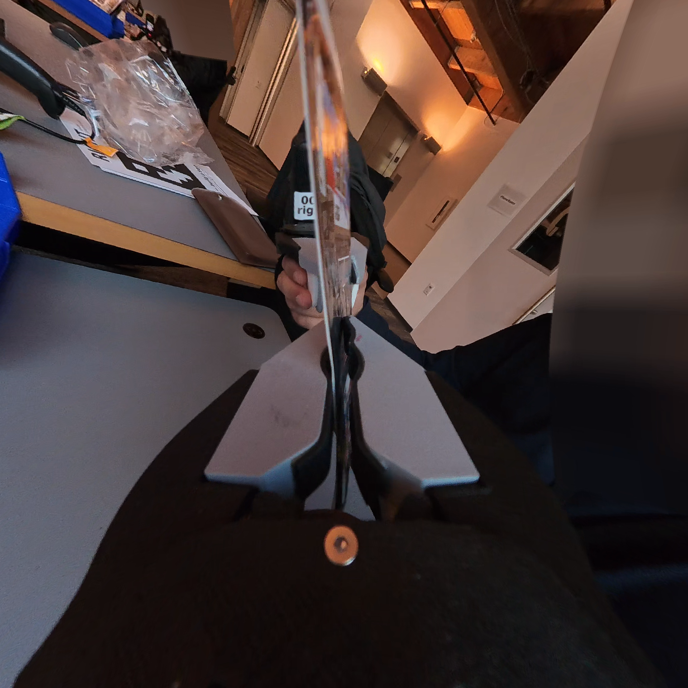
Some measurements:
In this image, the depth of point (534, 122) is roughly 242.7 centimetres.
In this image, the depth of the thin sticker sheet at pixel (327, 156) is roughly 8.2 centimetres.
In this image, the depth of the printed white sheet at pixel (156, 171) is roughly 51.5 centimetres.
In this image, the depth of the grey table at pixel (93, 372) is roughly 26.7 centimetres.
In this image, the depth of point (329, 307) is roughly 9.6 centimetres.
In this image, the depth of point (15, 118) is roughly 33.2 centimetres.
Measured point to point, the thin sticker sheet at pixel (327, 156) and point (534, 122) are 337.2 centimetres apart.
